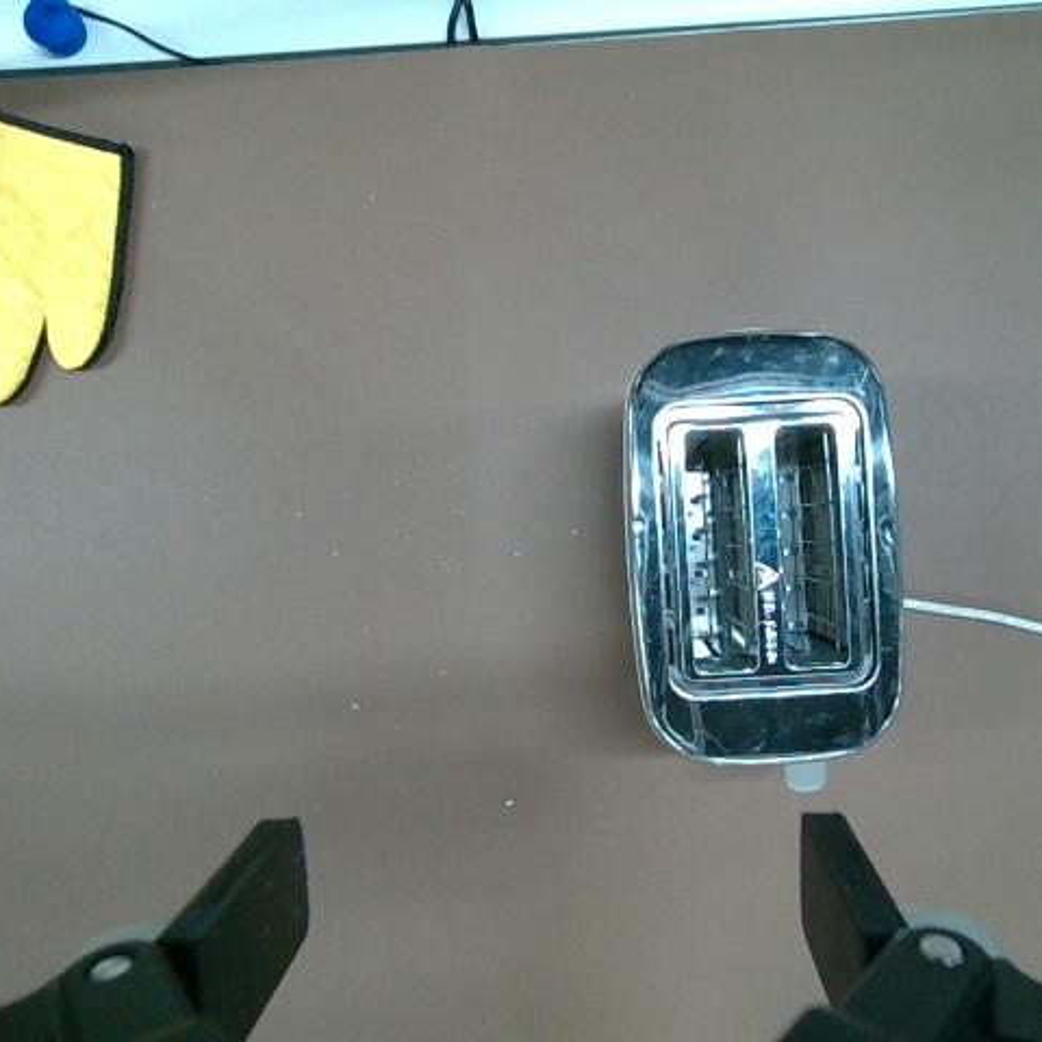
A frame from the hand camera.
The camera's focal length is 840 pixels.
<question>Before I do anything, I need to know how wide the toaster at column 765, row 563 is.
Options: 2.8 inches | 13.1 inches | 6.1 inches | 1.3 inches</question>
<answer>6.1 inches</answer>
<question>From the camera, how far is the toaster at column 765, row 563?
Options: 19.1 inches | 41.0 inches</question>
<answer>19.1 inches</answer>
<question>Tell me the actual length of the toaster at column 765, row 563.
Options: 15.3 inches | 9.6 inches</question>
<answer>9.6 inches</answer>
